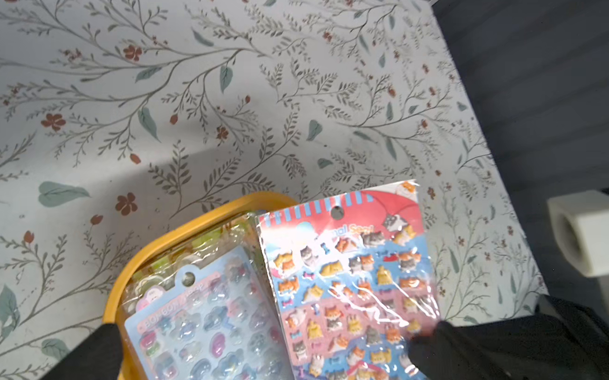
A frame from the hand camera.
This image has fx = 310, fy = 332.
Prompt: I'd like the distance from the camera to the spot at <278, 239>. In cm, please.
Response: About 18.0 cm.

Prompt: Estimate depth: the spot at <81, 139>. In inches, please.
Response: About 9.0 in.

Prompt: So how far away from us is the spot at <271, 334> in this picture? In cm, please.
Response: About 24.5 cm.

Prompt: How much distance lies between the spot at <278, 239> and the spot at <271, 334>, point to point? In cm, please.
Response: About 10.0 cm.

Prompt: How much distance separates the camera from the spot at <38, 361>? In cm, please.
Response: About 19.4 cm.

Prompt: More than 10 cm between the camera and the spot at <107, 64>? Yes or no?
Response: Yes.

